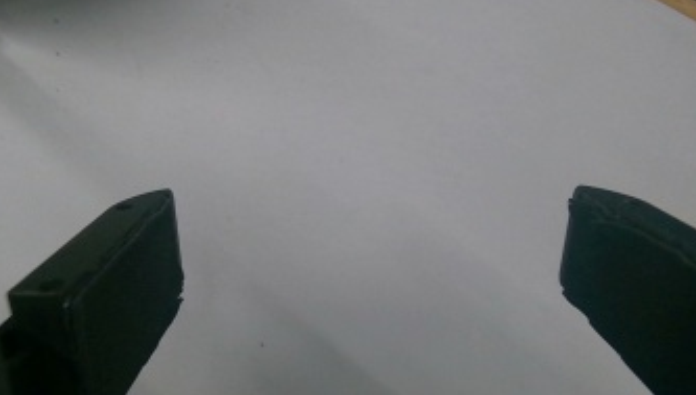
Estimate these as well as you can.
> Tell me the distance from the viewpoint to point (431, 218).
Around 17.5 centimeters
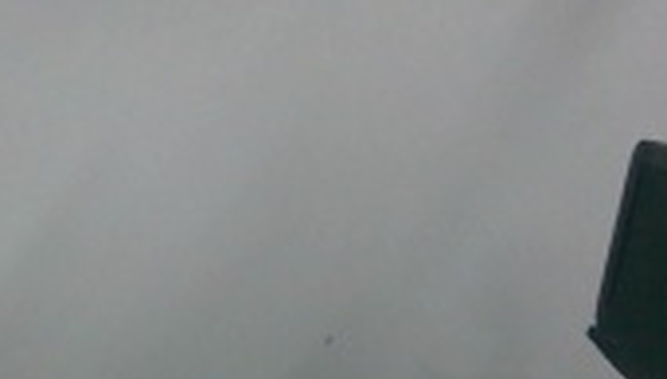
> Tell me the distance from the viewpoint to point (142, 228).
Around 16.0 centimeters
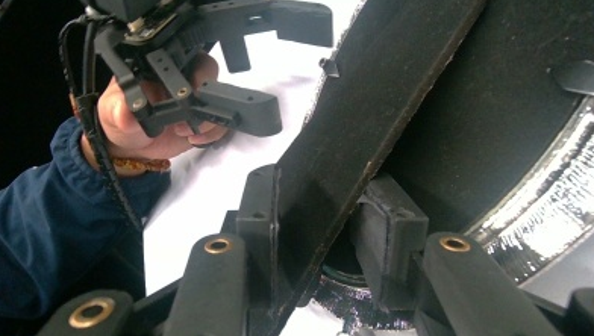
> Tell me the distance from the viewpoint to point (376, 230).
Around 7.5 centimeters
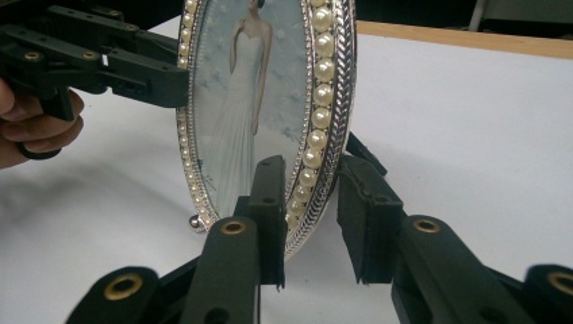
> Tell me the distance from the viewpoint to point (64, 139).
Around 20.4 centimeters
